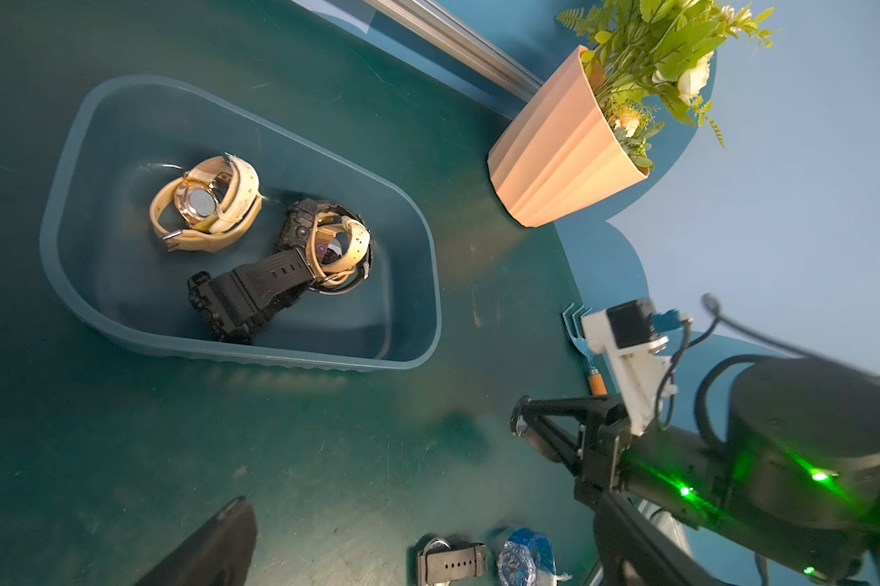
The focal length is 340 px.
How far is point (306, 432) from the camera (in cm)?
25.8
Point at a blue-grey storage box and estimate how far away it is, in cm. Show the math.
Location: (150, 125)
Endpoints: (206, 358), (293, 134)
Apparent size = √((293 - 206)² + (358 - 134)²) = 240 px
True size ≈ 16.2 cm
Depth = focal length × true size / apparent size = 340 × 16.2 / 240 = 22.9 cm
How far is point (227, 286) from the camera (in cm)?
19.3
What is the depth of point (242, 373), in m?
0.242
